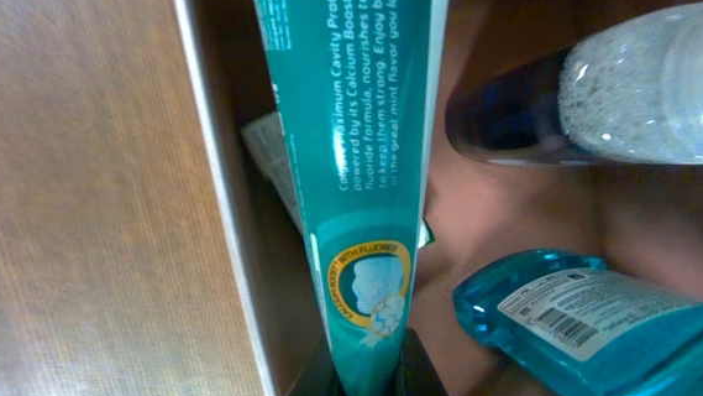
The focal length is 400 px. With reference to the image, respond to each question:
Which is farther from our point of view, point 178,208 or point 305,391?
point 178,208

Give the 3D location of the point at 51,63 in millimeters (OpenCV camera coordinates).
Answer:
(-137, -61, 184)

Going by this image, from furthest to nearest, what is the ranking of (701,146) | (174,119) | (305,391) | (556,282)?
(174,119) → (556,282) → (701,146) → (305,391)

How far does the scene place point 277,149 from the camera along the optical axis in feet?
0.582

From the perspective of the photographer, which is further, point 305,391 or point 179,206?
point 179,206

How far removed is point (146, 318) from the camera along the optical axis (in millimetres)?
198

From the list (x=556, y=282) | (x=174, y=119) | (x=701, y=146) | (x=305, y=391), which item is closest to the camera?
(x=305, y=391)

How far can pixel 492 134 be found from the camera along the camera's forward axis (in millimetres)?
178

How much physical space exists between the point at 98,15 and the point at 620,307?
0.822 feet

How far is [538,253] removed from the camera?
0.214 m

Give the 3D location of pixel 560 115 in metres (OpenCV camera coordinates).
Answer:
(0.069, -0.027, 0.132)

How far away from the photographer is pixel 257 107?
19.5 cm

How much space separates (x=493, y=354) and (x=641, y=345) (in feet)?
0.396

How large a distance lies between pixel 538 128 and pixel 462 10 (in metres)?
0.104

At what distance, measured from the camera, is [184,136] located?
196 millimetres

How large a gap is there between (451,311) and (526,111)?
0.124 metres

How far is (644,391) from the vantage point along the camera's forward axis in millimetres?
110

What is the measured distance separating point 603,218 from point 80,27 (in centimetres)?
29.1

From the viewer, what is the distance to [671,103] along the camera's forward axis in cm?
11.4

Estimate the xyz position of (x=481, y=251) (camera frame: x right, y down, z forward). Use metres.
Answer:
(0.074, 0.031, 0.228)

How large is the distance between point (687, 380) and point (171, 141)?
0.703 ft

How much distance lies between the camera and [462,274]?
226mm

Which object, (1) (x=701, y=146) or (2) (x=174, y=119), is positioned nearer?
(1) (x=701, y=146)
